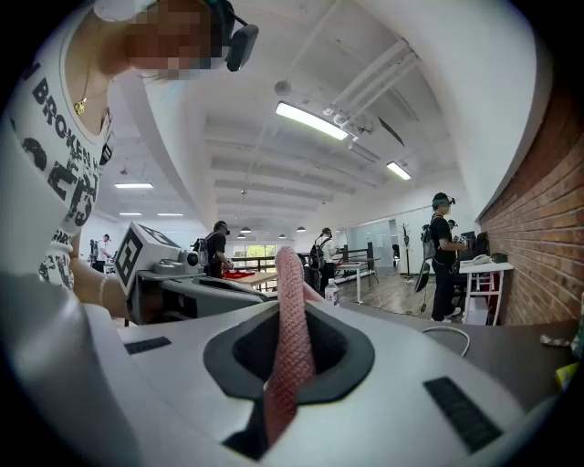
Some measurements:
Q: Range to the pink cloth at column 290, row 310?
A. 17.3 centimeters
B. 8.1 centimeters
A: B
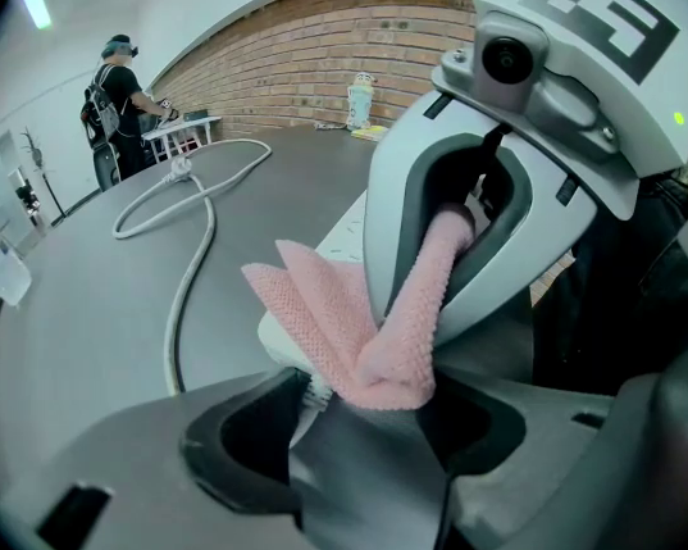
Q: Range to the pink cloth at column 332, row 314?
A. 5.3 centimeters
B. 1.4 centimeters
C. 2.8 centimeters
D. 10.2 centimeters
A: D
